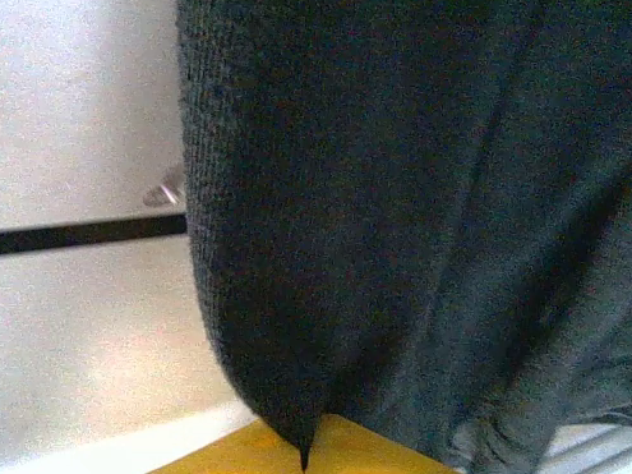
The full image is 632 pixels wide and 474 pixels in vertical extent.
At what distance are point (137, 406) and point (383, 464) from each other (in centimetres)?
4.6

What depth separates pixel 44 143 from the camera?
0.198 ft

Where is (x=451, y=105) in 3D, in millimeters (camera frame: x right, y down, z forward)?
(23, -23, 89)

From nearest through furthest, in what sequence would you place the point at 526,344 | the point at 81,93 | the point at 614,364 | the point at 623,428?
the point at 81,93 → the point at 526,344 → the point at 614,364 → the point at 623,428

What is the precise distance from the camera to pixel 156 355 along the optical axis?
86mm

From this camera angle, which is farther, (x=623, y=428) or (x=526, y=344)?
(x=623, y=428)

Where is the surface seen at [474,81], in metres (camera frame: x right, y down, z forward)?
(0.027, -0.027, 0.089)

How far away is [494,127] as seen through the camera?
0.333 ft

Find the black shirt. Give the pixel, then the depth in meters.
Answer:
[436,203], 0.098 meters

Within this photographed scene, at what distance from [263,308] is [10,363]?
0.040 metres

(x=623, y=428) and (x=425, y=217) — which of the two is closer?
(x=425, y=217)

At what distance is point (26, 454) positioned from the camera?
8.3cm

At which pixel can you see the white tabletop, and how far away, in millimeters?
(14, 114), 57 millimeters

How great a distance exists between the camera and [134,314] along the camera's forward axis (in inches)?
3.12

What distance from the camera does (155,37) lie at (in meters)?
0.060

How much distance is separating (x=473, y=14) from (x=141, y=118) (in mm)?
55

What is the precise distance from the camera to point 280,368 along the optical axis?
88mm

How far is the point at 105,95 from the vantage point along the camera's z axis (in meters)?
0.061

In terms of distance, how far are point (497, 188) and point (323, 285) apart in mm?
47
